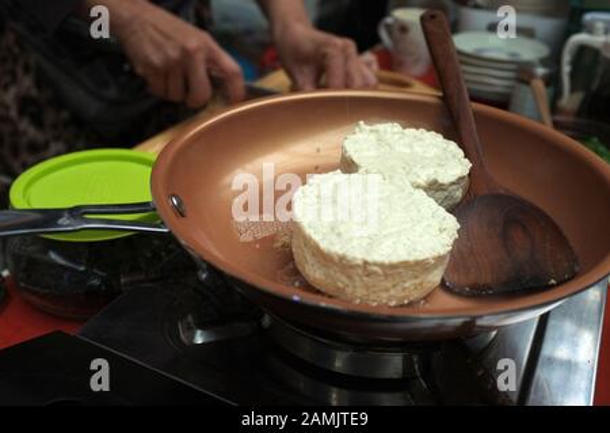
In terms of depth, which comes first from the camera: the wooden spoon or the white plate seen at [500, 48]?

the wooden spoon

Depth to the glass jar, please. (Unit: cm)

82.6 cm

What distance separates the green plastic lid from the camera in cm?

88.8 cm

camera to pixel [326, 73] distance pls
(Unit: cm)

115.8 cm

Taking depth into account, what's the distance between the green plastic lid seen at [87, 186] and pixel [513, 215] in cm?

39.2 cm

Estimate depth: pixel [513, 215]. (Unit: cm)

82.6 cm

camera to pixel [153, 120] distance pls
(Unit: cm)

135.8 cm

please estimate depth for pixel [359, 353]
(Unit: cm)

74.7 cm

